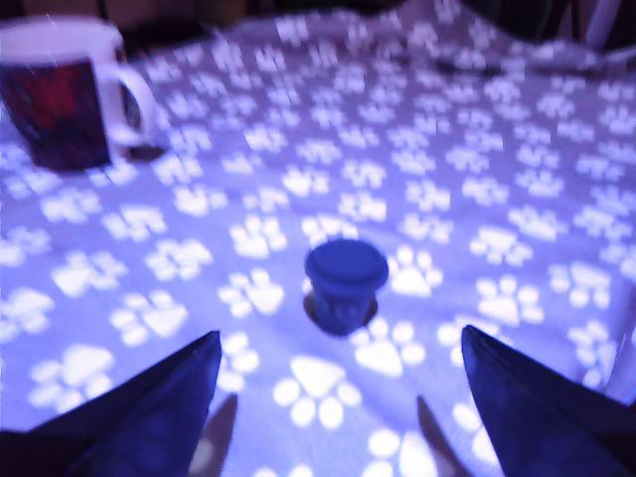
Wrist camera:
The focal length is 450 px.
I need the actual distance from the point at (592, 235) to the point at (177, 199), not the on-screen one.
approx. 260 mm

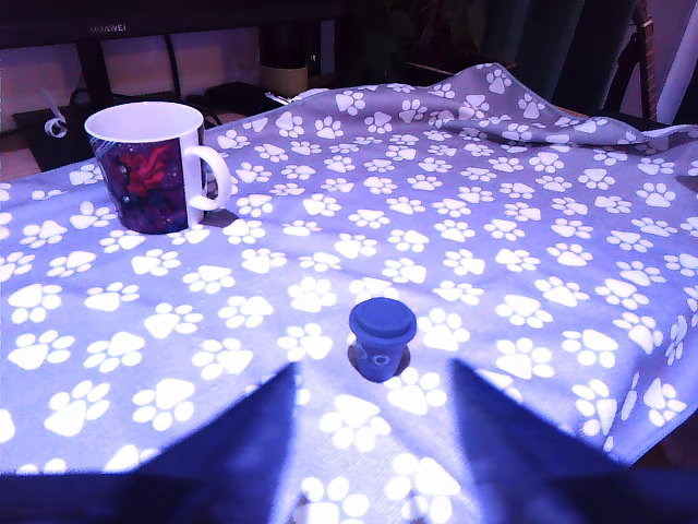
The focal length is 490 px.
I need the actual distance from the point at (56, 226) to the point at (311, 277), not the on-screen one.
approx. 207 mm

